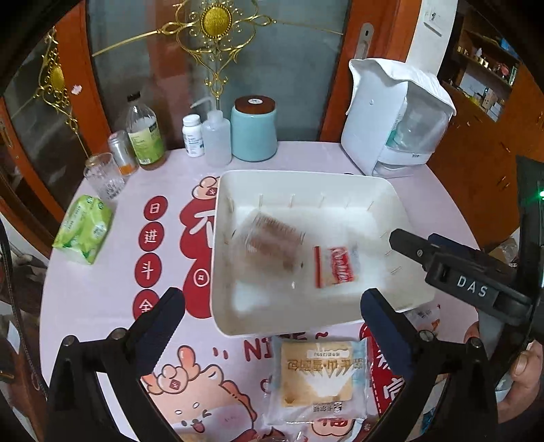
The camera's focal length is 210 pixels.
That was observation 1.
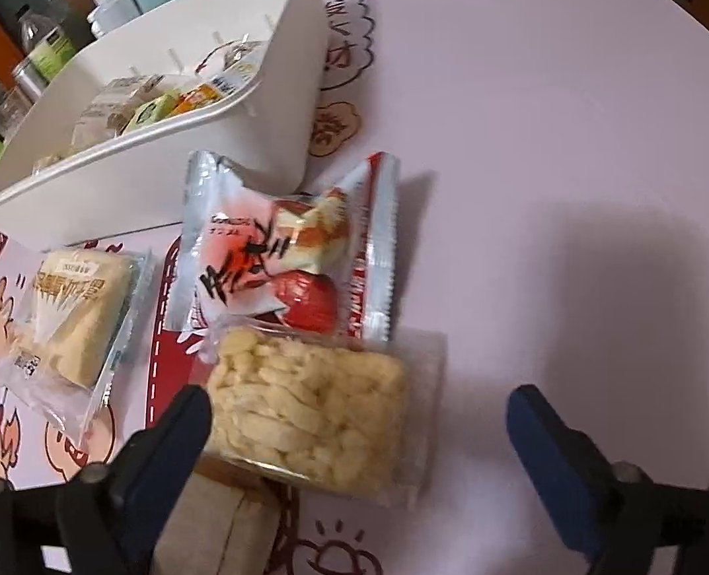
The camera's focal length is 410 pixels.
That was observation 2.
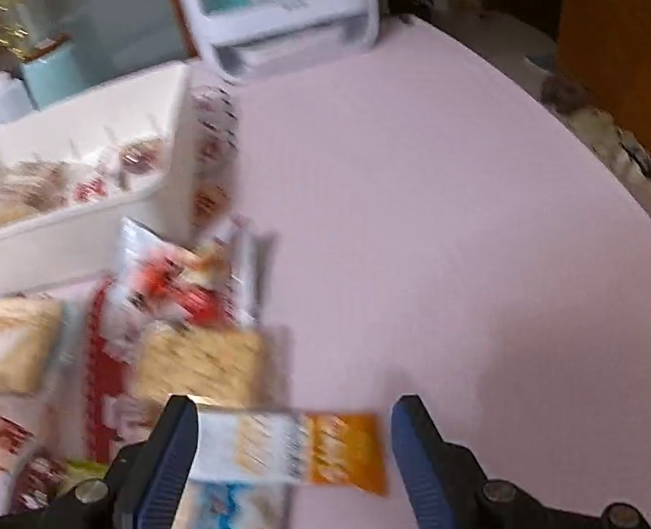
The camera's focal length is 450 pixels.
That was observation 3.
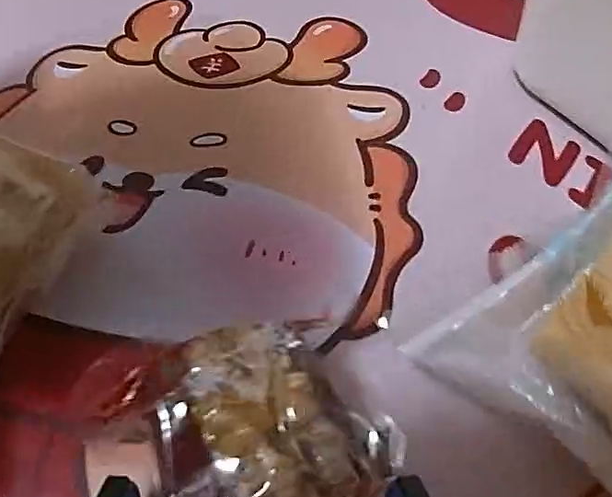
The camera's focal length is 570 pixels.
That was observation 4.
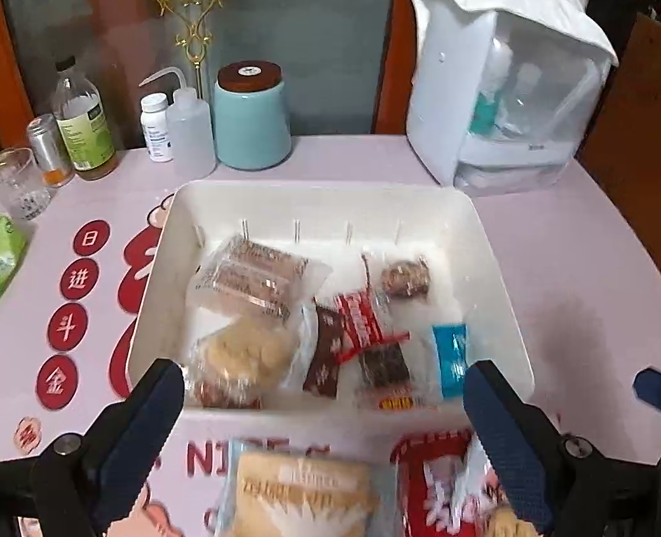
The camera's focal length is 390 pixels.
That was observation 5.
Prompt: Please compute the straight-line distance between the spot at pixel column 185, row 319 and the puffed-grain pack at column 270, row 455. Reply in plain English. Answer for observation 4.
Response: Around 6.0 centimeters, point to point.

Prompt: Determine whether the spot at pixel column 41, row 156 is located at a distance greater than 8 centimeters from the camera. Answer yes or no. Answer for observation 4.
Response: Yes

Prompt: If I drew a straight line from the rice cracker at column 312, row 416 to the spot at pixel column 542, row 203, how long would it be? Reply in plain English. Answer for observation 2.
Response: Looks like 15.8 centimeters.

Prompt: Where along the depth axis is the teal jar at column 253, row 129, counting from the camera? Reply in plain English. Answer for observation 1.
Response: 40.0 centimeters or so.

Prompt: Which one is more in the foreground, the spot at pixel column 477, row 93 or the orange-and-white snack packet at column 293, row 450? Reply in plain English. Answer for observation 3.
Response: Looks like the orange-and-white snack packet at column 293, row 450.

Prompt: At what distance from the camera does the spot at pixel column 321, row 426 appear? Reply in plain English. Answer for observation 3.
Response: Roughly 24.1 centimeters from the viewpoint.

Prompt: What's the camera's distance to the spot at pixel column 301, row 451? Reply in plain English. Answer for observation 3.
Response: That's 23.0 centimeters.

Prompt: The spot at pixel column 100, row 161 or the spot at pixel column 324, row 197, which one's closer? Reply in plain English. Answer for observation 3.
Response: The spot at pixel column 324, row 197 is the nearer one.

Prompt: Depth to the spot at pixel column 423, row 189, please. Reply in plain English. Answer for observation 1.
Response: Depth: 49.7 centimeters.

